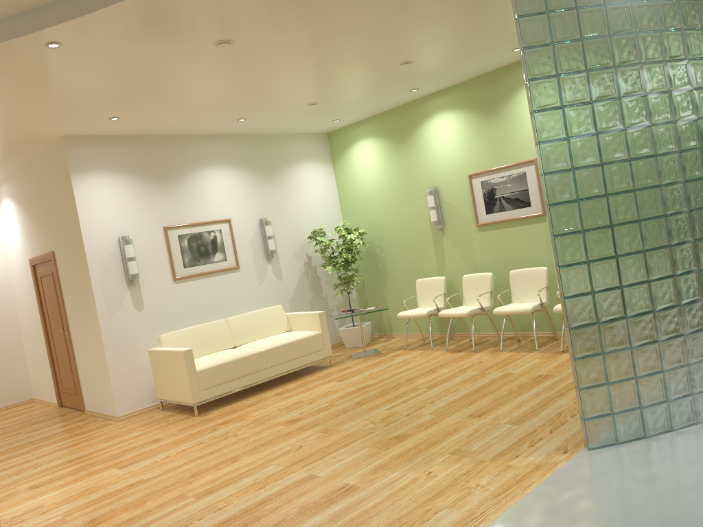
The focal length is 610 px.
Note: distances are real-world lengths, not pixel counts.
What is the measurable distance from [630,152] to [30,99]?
5002mm

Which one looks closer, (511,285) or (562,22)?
(562,22)

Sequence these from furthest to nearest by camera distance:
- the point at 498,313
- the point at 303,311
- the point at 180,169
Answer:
the point at 303,311 → the point at 180,169 → the point at 498,313

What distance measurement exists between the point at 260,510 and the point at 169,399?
3.45 m

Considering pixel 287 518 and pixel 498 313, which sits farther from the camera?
pixel 498 313

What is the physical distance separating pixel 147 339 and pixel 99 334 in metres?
0.57

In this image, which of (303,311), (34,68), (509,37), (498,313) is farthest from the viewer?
(303,311)

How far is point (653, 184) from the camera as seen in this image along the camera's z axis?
396 cm

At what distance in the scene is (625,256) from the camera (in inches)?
154

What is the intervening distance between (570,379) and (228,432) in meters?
3.21

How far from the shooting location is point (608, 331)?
12.8 ft

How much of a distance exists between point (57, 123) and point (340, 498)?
194 inches

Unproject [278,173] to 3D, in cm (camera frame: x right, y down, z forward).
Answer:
(-108, -133, 903)

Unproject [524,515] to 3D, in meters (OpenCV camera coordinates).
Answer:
(0.92, 1.34, 3.24)

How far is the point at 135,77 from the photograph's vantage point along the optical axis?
17.6 ft

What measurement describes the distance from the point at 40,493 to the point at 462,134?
6.13 m

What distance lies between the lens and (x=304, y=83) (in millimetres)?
6563

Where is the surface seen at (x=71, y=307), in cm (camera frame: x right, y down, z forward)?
(-352, 55, 763)

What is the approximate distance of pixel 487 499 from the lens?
3.50 meters

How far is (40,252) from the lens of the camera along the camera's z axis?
8.13m

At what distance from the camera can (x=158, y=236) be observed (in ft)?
25.1

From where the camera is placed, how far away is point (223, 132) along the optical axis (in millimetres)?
8311

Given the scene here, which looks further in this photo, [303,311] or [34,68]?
[303,311]
